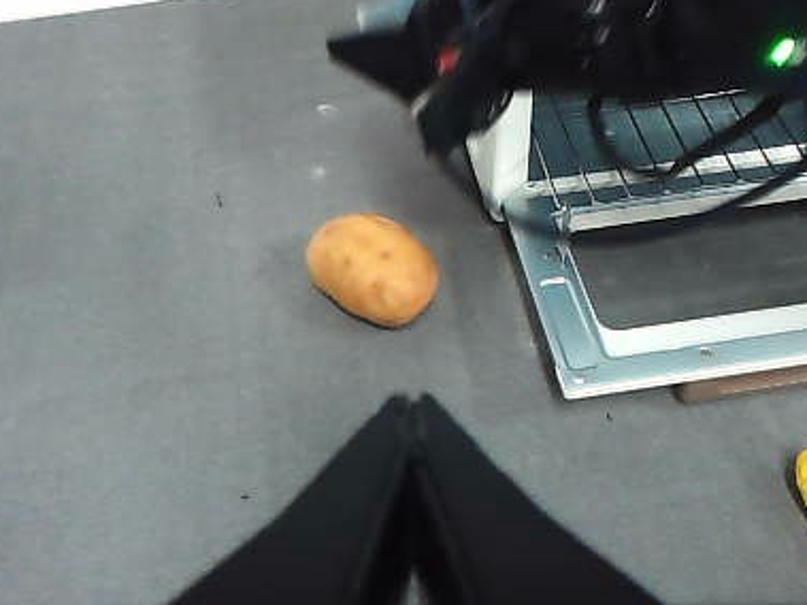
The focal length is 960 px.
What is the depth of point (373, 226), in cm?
61.6
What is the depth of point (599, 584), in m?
0.08
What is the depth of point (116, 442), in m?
0.58
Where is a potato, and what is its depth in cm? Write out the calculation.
Position in the image: (367, 260)
Endpoints: (319, 226), (425, 306)
Apparent size = sqrt((425 - 319)^2 + (306 - 226)^2) = 133 px
True size: about 8.8 cm
Depth = focal length * true size / apparent size = 960 * 8.8 / 133 = 63.5 cm
